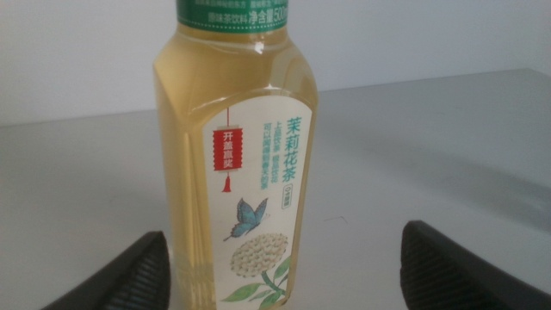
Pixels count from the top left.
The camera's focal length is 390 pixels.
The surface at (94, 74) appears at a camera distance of 38 centimetres.
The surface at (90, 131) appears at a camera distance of 38 centimetres.
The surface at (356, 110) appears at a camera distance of 45 centimetres.
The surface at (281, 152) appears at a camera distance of 16 centimetres.
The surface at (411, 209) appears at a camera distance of 30 centimetres.
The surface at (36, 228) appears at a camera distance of 27 centimetres.
